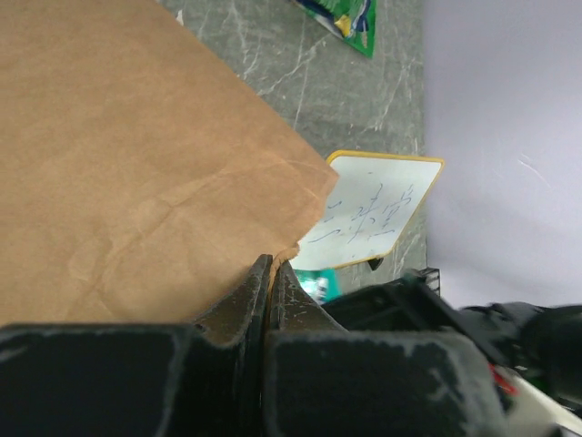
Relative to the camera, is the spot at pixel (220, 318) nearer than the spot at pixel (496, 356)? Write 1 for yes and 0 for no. 1
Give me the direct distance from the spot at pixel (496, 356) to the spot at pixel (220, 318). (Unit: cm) It comes to 17.9 centimetres.
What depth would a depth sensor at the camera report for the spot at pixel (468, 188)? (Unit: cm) 82.4 centimetres, roughly.
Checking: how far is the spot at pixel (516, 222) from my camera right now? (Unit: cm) The camera is 75.7 centimetres from the spot at pixel (516, 222).
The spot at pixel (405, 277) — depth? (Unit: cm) The spot at pixel (405, 277) sits about 24.3 centimetres away.
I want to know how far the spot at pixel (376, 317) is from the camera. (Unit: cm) 23.1 centimetres from the camera.
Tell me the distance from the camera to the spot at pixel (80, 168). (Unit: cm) Its depth is about 17.8 centimetres.
